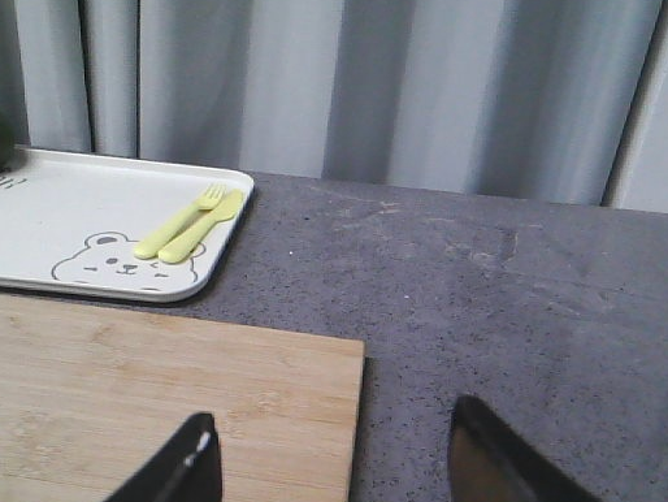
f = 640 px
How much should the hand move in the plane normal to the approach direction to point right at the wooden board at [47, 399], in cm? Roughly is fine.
You'd move 16 centimetres left and 12 centimetres down.
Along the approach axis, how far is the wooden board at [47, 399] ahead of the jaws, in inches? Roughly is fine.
Roughly 9 inches ahead of the tips.
